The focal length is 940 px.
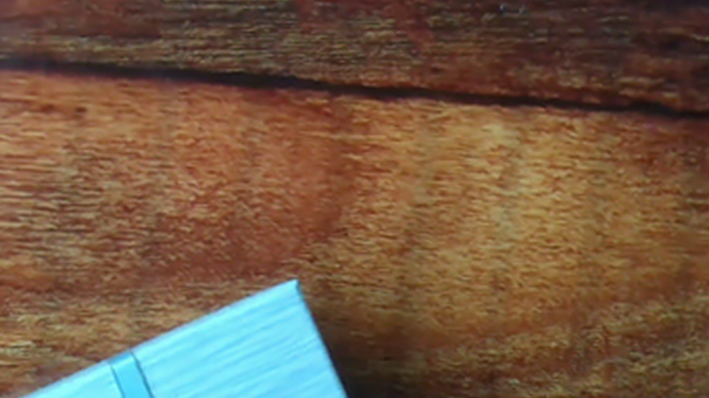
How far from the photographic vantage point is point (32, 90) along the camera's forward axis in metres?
0.414

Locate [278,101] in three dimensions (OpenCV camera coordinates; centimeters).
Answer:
(-3.4, -4.4, 42.1)

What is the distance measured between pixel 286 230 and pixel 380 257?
0.044m

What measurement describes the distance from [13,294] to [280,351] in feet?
0.447

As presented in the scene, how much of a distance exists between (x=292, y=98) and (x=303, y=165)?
3.0 centimetres

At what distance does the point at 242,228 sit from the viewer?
417 mm

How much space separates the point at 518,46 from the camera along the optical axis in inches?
16.86

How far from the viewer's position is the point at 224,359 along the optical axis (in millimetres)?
344

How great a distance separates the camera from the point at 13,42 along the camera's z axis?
0.415 meters

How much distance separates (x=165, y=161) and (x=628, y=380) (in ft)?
0.745

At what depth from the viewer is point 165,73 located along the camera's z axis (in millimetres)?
419

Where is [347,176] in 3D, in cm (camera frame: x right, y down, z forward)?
(-0.3, -1.0, 42.0)

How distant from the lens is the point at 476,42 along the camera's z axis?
0.427 metres

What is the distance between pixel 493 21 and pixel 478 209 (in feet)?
0.276

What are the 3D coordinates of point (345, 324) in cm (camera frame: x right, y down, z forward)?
(-0.4, 5.6, 41.7)

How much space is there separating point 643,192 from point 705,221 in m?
0.030

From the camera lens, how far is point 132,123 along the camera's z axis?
416mm

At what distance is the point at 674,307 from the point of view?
1.397ft
